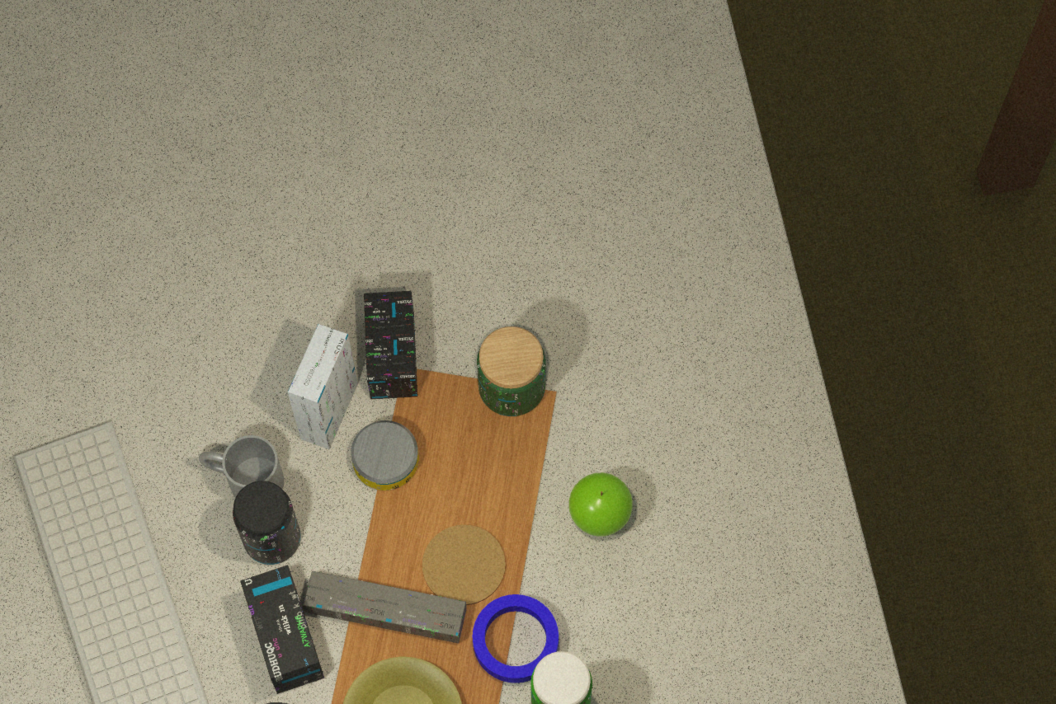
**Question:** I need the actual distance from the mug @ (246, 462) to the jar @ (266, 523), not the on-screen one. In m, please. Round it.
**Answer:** 0.2

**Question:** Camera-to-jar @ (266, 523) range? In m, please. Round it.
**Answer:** 2.7

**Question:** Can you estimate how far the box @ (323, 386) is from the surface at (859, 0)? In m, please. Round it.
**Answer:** 1.7

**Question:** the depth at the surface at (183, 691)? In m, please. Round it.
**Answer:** 2.7

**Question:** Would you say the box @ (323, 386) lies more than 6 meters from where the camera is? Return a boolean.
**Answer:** false

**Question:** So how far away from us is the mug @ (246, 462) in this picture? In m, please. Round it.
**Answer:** 2.8

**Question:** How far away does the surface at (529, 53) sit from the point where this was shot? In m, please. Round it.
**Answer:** 3.1

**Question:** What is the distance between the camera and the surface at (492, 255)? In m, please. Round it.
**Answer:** 2.9

